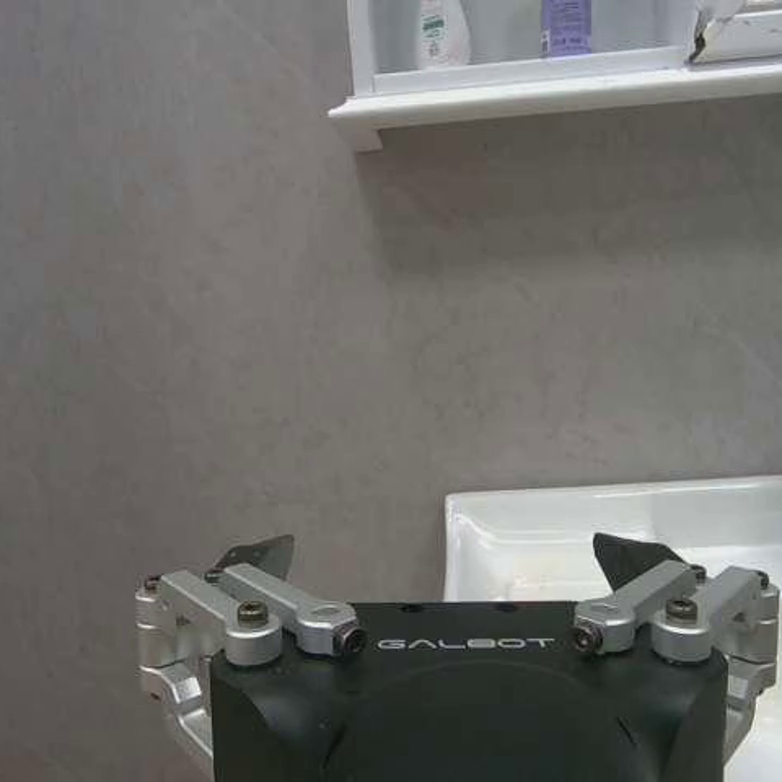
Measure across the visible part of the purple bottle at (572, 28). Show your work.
Real size ≈ 3.9 cm
Edge pixels: (543, 28), (590, 28)
Apparent size = 590 - 543 = 47 px
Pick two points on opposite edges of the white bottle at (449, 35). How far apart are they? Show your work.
Real size ≈ 4.4 cm
Edge pixels: (417, 35), (470, 35)
Apparent size = 470 - 417 = 53 px
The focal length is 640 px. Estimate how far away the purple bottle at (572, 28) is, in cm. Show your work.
Depth = focal length · real size / apparent size = 640 · 3.9 / 47 = 53.1 cm
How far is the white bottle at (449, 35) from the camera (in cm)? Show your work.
Depth = focal length · real size / apparent size = 640 · 4.4 / 53 = 53.1 cm
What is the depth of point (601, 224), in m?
0.64
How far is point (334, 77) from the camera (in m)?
0.63
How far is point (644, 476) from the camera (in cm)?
69.4
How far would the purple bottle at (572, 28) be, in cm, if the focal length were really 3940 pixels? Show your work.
Depth = focal length · real size / apparent size = 3940 · 3.9 / 47 = 326.9 cm
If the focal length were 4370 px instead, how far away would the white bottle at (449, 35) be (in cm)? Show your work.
Depth = focal length · real size / apparent size = 4370 · 4.4 / 53 = 362.8 cm
